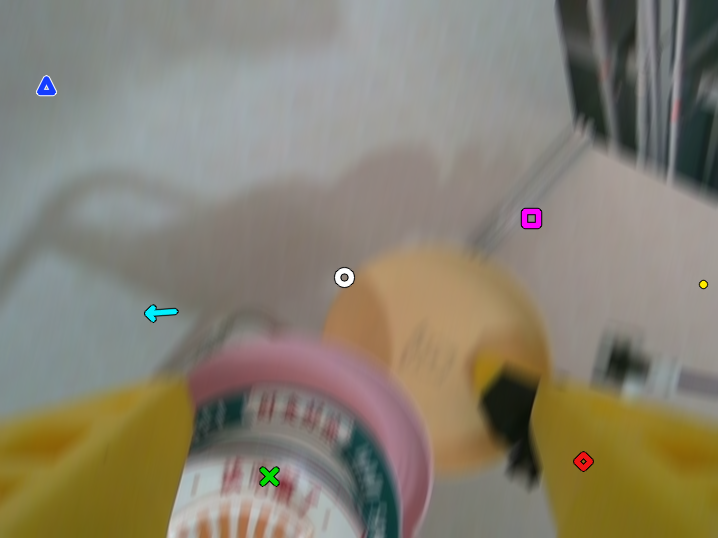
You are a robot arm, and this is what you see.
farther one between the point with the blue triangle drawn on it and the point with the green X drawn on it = point with the blue triangle drawn on it
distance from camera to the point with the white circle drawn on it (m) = 0.673
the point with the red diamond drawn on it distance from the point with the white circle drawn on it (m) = 0.602
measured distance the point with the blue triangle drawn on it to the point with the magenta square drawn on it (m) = 0.740
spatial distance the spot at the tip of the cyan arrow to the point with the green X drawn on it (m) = 0.320
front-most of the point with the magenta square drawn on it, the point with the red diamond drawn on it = point with the red diamond drawn on it
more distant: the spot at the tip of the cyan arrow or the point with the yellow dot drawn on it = point with the yellow dot drawn on it
